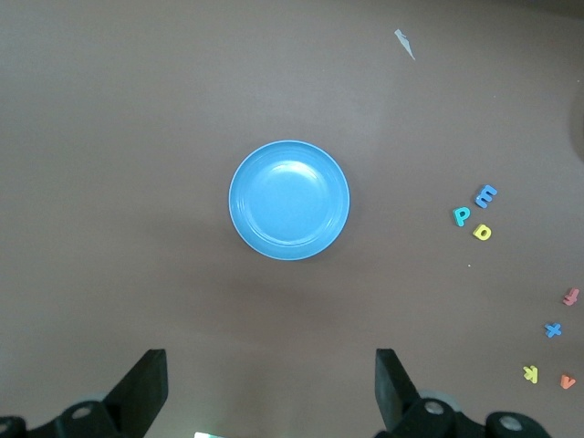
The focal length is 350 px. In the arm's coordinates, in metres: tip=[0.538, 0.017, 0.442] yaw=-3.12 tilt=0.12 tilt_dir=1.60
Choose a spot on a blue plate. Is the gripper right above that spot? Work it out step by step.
Blue plate: pixel (288, 192)
Where the gripper would land: (288, 206)
Offset right in the image ≈ 0.002 m
Offset up in the image ≈ 0.025 m
Image right, in the arm's axes = (cos(yaw), sin(yaw)) = (cos(-3.12), sin(-3.12)) = (-1.000, -0.022)
Image up, in the arm's axes = (-sin(yaw), cos(yaw)) = (0.022, -1.000)
Move = offset right × image right + offset up × image up = 0.002 × (-1.000, -0.022) + 0.025 × (0.022, -1.000) = (-0.001, -0.025) m
Target = tip + move = (0.538, 0.017) + (-0.001, -0.025) = (0.537, -0.008) m
Distance to move = √((-0.001)² + (-0.025)²) = 0.025 m
Lined up (within 0.02 m)? 0.025 ≥ 0.02, so no
